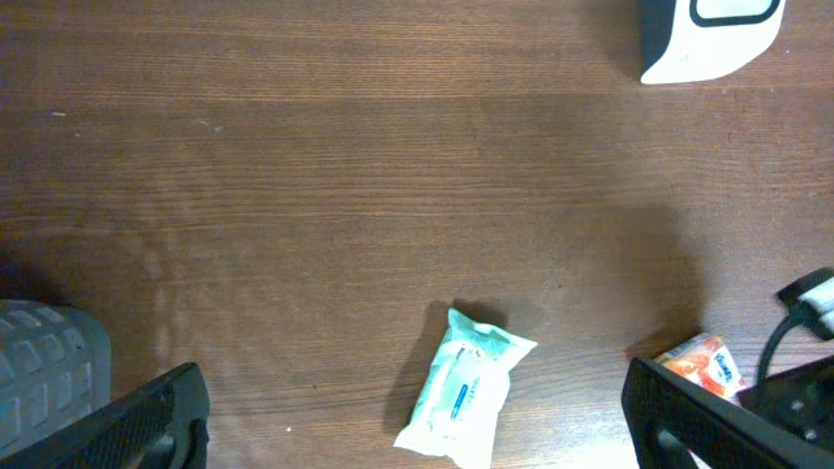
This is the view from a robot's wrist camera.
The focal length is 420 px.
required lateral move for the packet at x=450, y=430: right
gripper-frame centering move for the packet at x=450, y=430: 2.7 centimetres right, then 22.5 centimetres down
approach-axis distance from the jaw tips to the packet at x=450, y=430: 17.0 centimetres
